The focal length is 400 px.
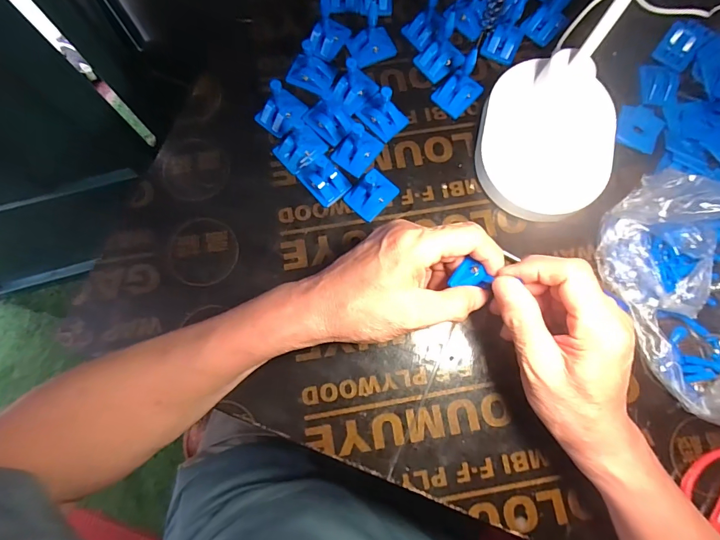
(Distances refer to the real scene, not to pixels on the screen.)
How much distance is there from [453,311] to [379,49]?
0.28 m

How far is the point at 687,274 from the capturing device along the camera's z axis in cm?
35.1

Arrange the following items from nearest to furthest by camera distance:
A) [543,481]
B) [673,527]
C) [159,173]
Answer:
[673,527] < [543,481] < [159,173]

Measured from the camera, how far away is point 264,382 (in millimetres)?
344

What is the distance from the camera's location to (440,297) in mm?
292

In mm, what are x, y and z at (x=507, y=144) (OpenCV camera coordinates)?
(138, -117, 371)

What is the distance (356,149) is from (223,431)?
452 mm

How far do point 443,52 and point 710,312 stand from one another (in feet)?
1.14

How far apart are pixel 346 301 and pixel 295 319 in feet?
0.13

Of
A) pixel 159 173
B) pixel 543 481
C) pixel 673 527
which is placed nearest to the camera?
pixel 673 527

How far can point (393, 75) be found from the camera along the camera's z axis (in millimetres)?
409

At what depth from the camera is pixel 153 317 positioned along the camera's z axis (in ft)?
1.15

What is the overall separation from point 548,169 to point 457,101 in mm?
109

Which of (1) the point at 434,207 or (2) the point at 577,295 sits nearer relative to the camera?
(2) the point at 577,295

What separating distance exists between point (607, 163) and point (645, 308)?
135 mm

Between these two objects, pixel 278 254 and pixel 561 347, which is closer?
pixel 561 347

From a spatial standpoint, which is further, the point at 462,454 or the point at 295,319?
the point at 462,454

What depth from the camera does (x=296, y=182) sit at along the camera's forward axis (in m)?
0.38

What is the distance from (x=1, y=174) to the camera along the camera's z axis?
867 mm

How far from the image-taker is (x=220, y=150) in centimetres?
38.7

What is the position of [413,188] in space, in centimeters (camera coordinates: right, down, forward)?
(5.1, -7.8, 38.3)

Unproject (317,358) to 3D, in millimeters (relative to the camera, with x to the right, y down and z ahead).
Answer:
(-37, 77, 348)

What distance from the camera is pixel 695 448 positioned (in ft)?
1.10
